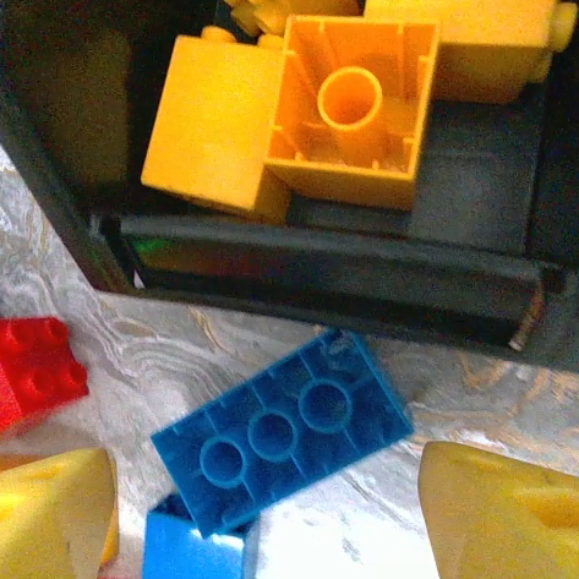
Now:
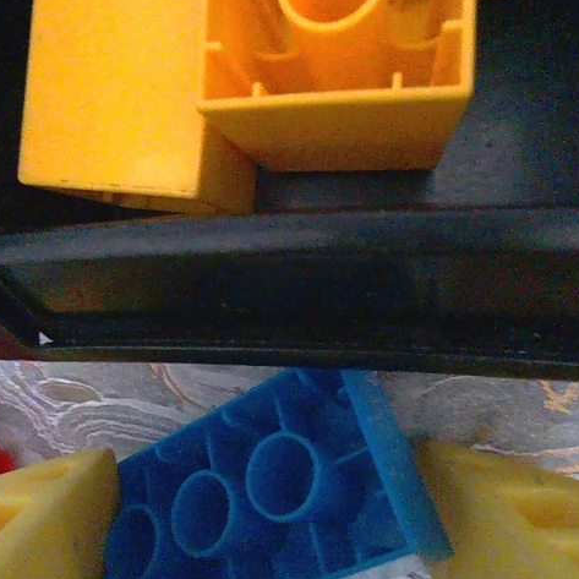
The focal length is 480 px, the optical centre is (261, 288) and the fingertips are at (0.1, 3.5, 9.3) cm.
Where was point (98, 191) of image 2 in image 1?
[188, 195]
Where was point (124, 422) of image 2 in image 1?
[170, 357]
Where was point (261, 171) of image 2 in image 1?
[294, 195]
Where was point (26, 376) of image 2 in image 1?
[104, 313]
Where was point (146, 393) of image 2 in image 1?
[190, 337]
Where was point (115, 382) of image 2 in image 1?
[169, 327]
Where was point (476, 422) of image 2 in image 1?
[416, 387]
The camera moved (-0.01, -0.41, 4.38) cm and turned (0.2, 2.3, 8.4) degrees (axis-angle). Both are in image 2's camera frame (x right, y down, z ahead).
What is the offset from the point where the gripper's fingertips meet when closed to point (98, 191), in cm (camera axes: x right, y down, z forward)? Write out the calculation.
Same point in image 1: (188, 195)
Lens distortion: small
Without the rotation = (188, 195) rotated by (-0.2, -2.3, -8.4) degrees = (155, 209)
Parallax in x = 155 - 98 = 57 px
Pixels from centre = 155 - 261 = -106 px
Depth = (focal length * move right - pixels from centre * move ahead) / parallax = (480 * (-0.01) - (-106) * 4.38) / 57 = (-4.8 - (-464.28)) / 57 = 459.48 / 57 = 8.1 cm
Right of the camera = (x - centre x) * depth / focal length = (98 - 261) * 8.1 / 480 = -2.8 cm
Down from the camera = (y - centre y) * depth / focal length = (191 - 288) * 8.1 / 480 = -1.6 cm
From the fingertips = (right, down, depth) - fingertips = (-2.8, -1.6, 8.1) - (0.1, 3.5, 9.3) = (-2.9, -5.1, -1.2) cm
Would closing now pinch that exact spot? no
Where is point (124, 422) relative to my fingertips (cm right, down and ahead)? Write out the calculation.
Same point in image 1: (170, 357)
Lens distortion: small
Without the rotation = (170, 357) rotated by (-0.2, -2.3, -8.4) degrees = (161, 373)
Parallax in y = 373 - 422 = -49 px
Pixels from centre = 373 - 288 = 85 px
Depth = (focal length * move down - pixels from centre * move ahead) / parallax = (480 * (-0.41) - 85 * 4.38) / (-49) = (-196.8 - 372.3) / (-49) = -569.1 / (-49) = 11.6 cm
Right of the camera = (x - centre x) * depth / focal length = (124 - 261) * 11.6 / 480 = -3.3 cm
Down from the camera = (y - centre y) * depth / focal length = (422 - 288) * 11.6 / 480 = 3.2 cm
From the fingertips = (right, down, depth) - fingertips = (-3.3, 3.2, 11.6) - (0.1, 3.5, 9.3) = (-3.4, -0.3, 2.3) cm
Would closing now pinch that exact spot? no
